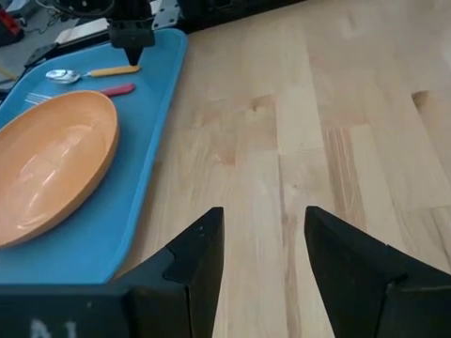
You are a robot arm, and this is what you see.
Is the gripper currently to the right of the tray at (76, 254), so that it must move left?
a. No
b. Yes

b.

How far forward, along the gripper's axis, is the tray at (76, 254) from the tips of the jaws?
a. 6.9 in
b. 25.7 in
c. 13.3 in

a.

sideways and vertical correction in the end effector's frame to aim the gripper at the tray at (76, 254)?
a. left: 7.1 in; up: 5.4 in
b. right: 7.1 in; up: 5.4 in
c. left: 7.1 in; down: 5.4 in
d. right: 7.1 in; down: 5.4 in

c.

